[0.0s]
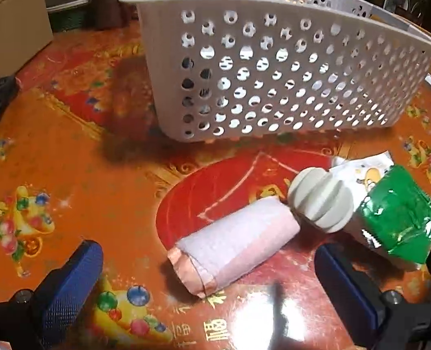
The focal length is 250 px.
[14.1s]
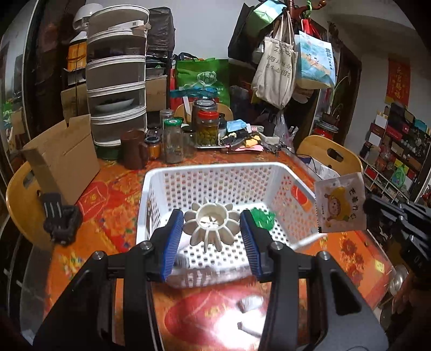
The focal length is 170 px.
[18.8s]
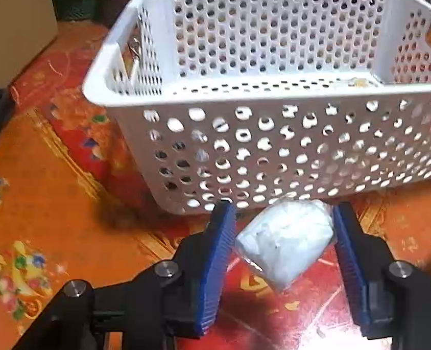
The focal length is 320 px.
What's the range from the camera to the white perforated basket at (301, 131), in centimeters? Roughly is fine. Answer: 16 cm
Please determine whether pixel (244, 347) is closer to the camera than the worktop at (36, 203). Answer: yep
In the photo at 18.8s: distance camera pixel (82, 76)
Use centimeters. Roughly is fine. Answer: 40 cm
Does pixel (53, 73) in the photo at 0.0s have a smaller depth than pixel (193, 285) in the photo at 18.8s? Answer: nope
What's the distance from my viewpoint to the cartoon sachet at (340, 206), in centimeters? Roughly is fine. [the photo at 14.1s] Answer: 14 cm
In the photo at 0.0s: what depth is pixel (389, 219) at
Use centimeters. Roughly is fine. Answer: 13 cm
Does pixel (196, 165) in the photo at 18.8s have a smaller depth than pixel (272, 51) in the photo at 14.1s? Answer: yep
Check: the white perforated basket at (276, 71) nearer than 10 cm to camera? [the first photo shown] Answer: nope
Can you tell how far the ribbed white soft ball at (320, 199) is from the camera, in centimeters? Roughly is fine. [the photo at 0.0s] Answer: 13 cm
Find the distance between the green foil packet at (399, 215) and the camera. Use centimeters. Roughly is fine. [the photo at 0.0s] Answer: 13 cm
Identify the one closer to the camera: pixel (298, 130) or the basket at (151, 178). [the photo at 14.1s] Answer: the basket at (151, 178)
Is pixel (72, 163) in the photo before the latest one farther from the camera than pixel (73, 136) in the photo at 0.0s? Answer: yep
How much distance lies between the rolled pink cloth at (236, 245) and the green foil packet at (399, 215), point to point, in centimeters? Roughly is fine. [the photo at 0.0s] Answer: 11 cm
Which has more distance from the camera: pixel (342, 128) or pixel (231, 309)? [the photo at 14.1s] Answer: pixel (342, 128)
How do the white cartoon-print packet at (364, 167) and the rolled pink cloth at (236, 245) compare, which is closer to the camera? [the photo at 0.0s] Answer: the rolled pink cloth
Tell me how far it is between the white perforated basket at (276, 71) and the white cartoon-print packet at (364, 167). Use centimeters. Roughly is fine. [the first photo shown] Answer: 9 cm
